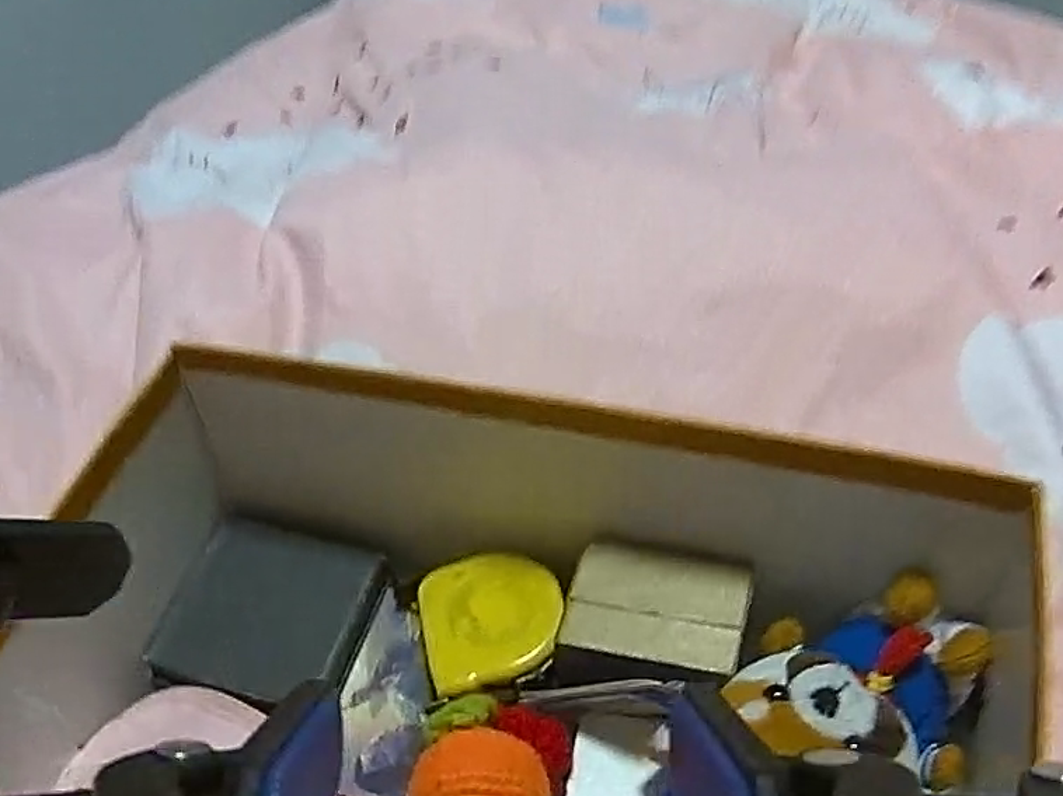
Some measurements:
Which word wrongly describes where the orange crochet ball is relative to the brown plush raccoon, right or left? right
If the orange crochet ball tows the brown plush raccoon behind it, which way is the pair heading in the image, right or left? left
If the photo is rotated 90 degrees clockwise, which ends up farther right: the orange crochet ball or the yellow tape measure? the yellow tape measure
